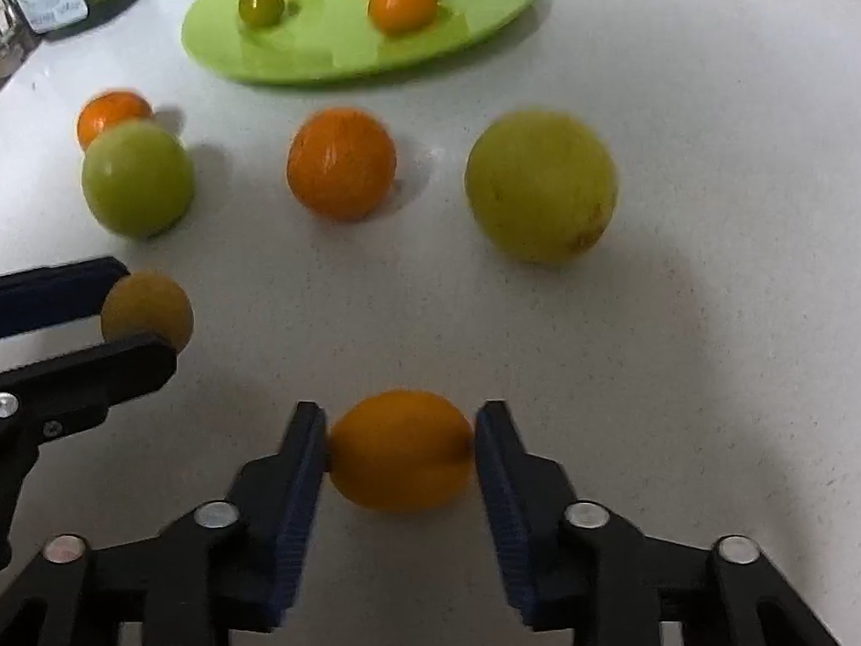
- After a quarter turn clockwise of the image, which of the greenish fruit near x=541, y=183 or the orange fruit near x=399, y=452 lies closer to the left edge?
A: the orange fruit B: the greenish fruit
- A: the orange fruit
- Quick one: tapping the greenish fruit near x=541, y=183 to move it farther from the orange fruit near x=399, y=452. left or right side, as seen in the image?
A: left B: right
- A: left
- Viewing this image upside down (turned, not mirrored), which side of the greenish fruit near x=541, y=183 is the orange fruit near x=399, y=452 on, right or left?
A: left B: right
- B: right
